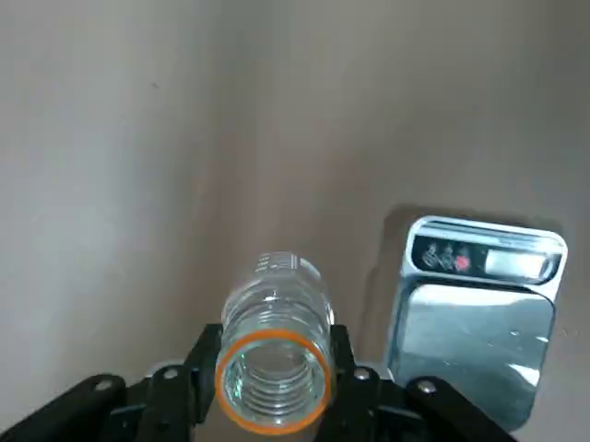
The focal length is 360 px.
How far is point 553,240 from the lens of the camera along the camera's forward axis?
330 millimetres

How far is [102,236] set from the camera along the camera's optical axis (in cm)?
33.7

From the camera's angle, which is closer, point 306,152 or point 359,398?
point 359,398

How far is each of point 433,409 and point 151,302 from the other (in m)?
0.314

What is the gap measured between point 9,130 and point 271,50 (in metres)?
0.245

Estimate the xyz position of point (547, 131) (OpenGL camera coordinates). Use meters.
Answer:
(0.228, 0.087, -0.323)

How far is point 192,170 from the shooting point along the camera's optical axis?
12.84 inches

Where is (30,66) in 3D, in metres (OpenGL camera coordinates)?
(-0.231, 0.139, -0.309)

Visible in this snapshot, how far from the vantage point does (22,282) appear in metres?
0.345

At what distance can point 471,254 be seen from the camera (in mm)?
331

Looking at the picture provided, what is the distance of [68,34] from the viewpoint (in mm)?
304

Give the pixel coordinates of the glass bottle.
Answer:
(274, 355)

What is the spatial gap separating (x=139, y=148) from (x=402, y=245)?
0.259 metres

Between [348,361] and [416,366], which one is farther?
[416,366]

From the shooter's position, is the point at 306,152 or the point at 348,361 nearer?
the point at 348,361

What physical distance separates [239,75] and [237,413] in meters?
0.273

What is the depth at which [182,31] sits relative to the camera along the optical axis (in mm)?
305

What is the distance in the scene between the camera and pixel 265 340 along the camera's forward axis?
126 mm
